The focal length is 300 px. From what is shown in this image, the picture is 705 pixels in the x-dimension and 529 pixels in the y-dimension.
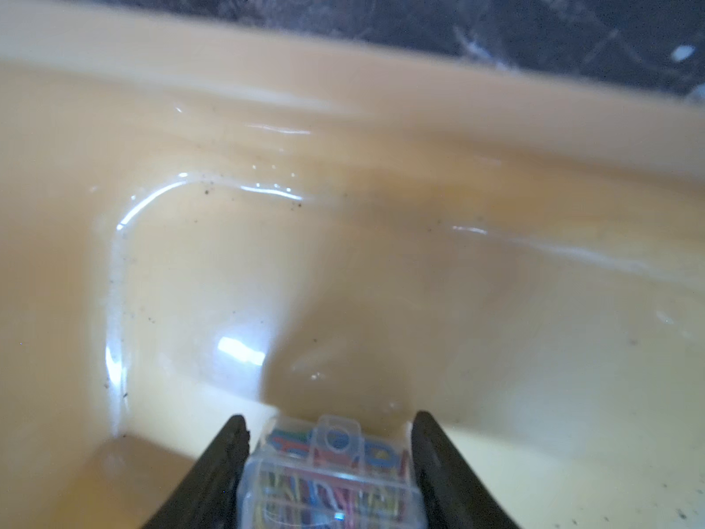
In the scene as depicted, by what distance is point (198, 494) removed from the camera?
62 millimetres

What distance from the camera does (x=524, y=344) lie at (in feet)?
0.320

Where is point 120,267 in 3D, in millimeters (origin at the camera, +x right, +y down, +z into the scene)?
(-80, 1, 96)

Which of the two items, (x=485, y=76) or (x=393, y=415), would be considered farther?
(x=393, y=415)

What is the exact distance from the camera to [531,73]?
8.5cm

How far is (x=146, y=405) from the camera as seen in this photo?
108 mm

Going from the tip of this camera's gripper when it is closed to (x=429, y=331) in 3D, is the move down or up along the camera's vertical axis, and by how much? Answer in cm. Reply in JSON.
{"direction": "up", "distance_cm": 3.0}

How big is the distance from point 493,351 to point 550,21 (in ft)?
0.287

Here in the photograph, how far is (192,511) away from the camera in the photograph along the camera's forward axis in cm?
5.9

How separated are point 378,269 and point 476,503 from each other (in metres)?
0.057

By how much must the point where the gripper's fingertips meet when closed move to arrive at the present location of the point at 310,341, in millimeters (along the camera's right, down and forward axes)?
(-8, -26, 5)

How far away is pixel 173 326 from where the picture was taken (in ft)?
0.330

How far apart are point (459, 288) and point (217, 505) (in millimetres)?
85

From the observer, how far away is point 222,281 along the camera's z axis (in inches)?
3.79

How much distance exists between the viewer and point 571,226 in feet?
0.290

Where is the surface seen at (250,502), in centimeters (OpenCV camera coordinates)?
(-2.4, 5.2, 6.8)

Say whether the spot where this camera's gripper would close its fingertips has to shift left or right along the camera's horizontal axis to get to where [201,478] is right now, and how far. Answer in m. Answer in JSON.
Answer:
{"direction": "left", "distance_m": 0.029}

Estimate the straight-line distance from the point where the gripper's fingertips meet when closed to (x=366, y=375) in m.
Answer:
0.020

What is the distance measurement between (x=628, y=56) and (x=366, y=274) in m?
0.088

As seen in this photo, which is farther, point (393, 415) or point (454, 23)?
point (393, 415)

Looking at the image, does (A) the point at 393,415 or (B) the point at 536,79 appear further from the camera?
(A) the point at 393,415

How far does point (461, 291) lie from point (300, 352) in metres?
0.056

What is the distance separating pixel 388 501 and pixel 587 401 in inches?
2.90

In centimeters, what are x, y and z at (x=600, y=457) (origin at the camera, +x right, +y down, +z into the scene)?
(8.3, 6.1, 10.6)

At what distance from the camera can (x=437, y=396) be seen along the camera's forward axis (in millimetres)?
103
